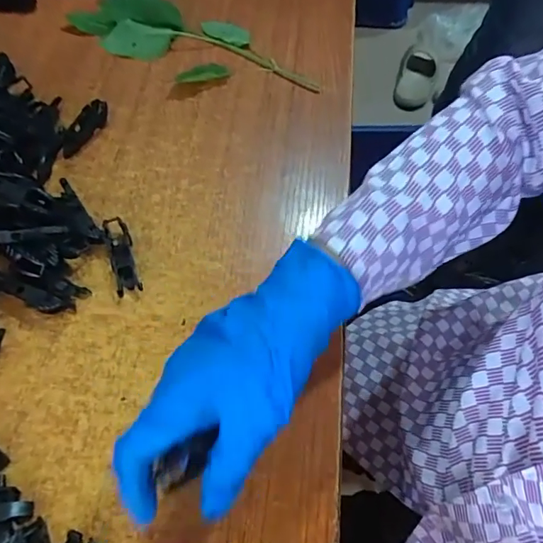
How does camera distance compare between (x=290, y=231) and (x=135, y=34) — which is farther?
(x=135, y=34)

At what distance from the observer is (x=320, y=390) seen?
34.5 cm

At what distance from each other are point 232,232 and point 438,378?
0.219 metres

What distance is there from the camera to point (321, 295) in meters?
0.261

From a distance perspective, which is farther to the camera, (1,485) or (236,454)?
(1,485)

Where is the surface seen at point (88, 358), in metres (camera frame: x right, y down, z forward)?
(-0.139, 0.066, 0.365)

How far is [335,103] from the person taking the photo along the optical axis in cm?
49.2

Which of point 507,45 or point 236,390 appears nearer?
point 236,390

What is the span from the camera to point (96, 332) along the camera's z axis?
37.5cm

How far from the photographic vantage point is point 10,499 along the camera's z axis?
0.309 meters

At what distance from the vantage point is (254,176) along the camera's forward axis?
17.87 inches

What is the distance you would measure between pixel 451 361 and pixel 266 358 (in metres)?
0.210

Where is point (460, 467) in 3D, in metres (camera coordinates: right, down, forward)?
(0.127, 0.132, 0.309)

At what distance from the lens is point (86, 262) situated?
40.8cm

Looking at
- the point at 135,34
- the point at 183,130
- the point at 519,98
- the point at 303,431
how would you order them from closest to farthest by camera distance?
the point at 519,98 < the point at 303,431 < the point at 183,130 < the point at 135,34

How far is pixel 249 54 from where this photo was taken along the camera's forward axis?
53.7 cm

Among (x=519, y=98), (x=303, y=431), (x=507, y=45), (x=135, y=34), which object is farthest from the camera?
(x=507, y=45)

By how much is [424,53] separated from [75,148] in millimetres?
1180

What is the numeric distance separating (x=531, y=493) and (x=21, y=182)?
1.422ft

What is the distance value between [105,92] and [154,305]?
10.11 inches

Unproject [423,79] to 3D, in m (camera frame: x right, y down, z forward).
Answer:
(0.431, -0.542, 1.310)

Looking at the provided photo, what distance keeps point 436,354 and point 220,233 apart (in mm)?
220

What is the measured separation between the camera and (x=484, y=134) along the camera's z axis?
0.939ft
